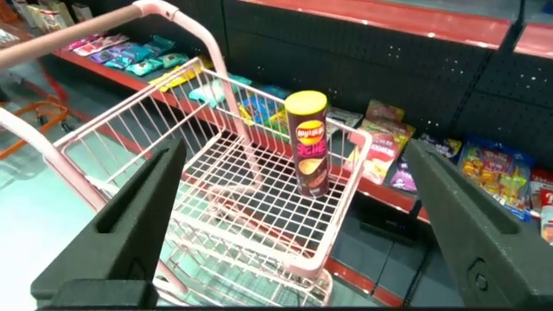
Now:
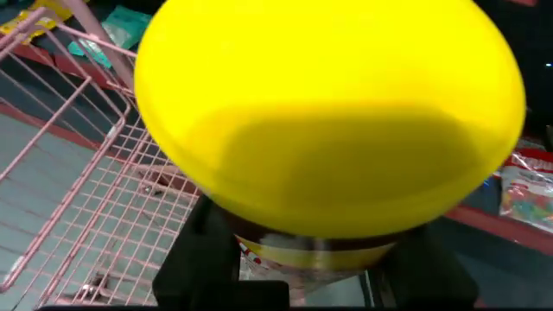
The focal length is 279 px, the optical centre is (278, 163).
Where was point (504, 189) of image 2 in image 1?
[542, 225]
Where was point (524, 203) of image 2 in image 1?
out of view
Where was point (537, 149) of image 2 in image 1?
out of view
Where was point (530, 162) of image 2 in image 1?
out of view
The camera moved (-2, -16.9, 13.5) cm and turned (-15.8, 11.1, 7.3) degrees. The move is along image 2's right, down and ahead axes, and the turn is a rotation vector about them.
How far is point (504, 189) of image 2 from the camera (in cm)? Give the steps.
Match in image 1: (542, 225)
Lens distortion: small
Without the rotation = (542, 225) rotated by (15.8, -11.1, -7.3) degrees = (454, 118)
Disparity in y = 118 - 189 = -71 px
Pixels from centre = 118 - 163 = -45 px
Depth = (focal length · move down - pixels from centre · move ahead) / disparity = (279 · (-16.9) - (-45) · 13.5) / (-71) = (-4715.1 - (-607.5)) / (-71) = -4107.6 / (-71) = 57.9 cm
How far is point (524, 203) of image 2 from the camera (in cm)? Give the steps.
Match in image 1: out of view, so can't triangulate
Depth ≈ 56.1 cm
